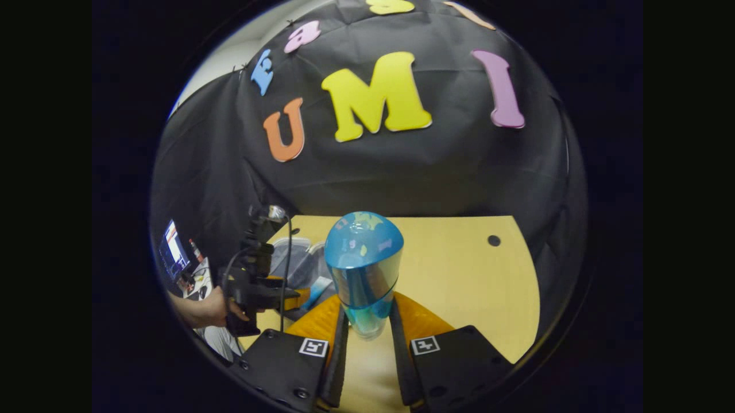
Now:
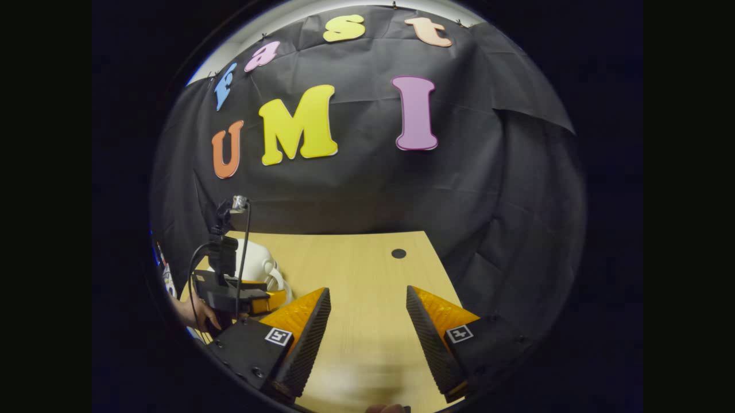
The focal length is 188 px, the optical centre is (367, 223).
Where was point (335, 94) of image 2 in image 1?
[416, 61]
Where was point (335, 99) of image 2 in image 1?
[417, 67]
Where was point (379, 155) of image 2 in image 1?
[476, 130]
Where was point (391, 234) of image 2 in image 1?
[486, 218]
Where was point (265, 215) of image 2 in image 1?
[342, 197]
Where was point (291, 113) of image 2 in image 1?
[367, 82]
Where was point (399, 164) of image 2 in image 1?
[493, 141]
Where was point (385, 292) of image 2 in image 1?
[483, 284]
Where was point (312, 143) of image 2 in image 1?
[399, 113]
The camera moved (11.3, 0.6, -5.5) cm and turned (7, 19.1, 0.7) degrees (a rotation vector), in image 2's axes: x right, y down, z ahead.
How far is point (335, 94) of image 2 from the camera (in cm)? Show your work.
Match in image 1: (416, 61)
Lens distortion: too large to triangulate
Estimated depth ≈ 51.9 cm
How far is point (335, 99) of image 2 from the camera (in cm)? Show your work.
Match in image 1: (417, 67)
Lens distortion: too large to triangulate
Estimated depth ≈ 53.0 cm
